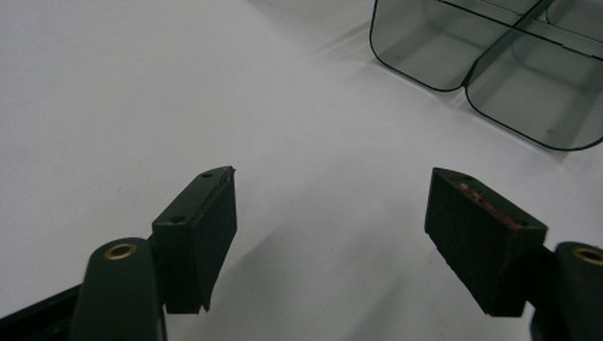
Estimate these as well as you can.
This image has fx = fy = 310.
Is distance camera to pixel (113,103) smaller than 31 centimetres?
yes
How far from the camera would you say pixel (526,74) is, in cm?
13.3 centimetres
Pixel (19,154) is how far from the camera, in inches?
5.2 inches
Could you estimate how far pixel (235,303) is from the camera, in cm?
9.9 centimetres
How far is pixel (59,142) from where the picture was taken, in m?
0.135 metres
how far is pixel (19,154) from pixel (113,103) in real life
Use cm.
4.3 centimetres
